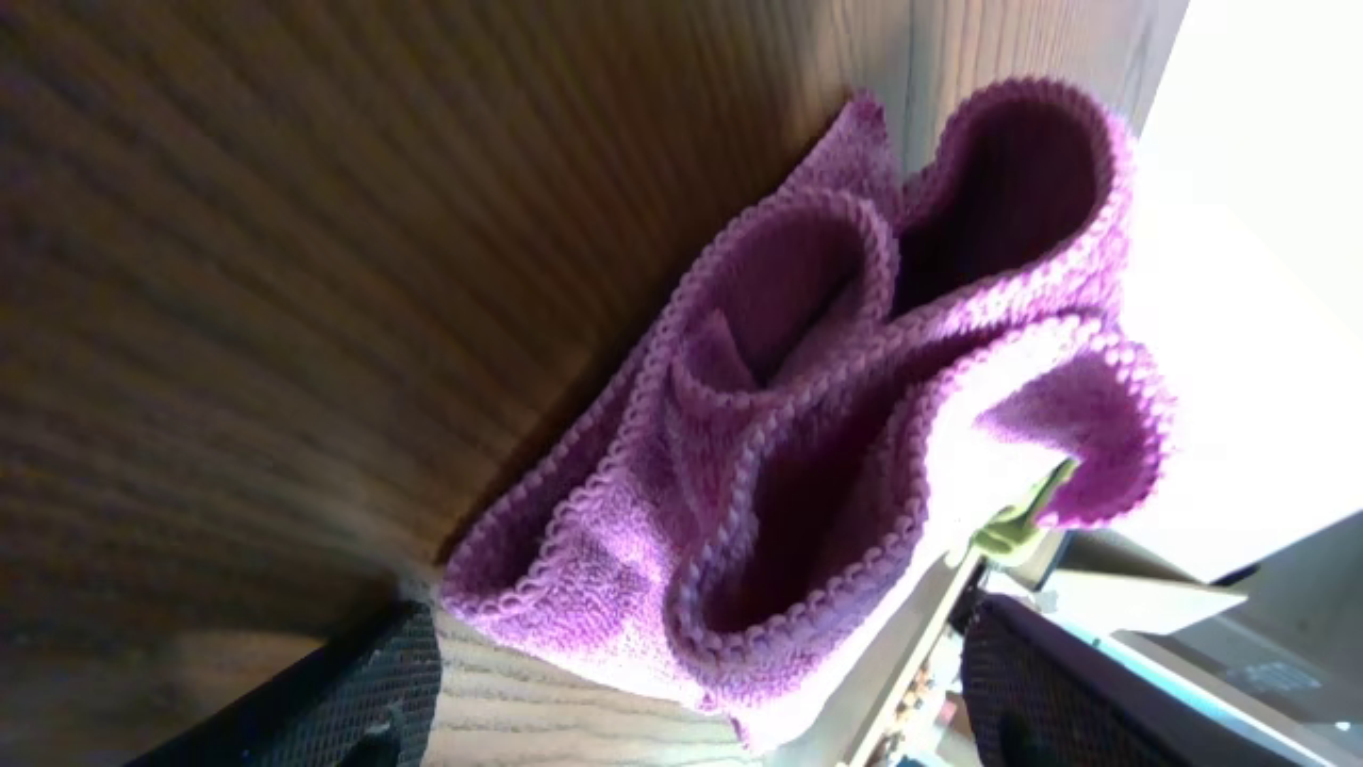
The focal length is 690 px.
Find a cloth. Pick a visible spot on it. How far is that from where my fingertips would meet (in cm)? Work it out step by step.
Where the fingertips would meet: pixel (681, 630), depth: about 9.5 cm
Cloth: pixel (882, 361), depth: about 8.7 cm
Ahead = object depth - fingertip depth = 8.7 - 9.5 = -0.8 cm
Right of the fingertips: about 2.5 cm
Down from the fingertips: about -3.7 cm
Total distance = sqrt(ahead^2 + right^2 + down^2) = sqrt((-0.8)^2 + 2.5^2 + (-3.7)^2) = 4.5 cm
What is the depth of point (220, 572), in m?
0.071
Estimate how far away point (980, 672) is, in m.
0.088
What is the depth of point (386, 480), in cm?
8.3
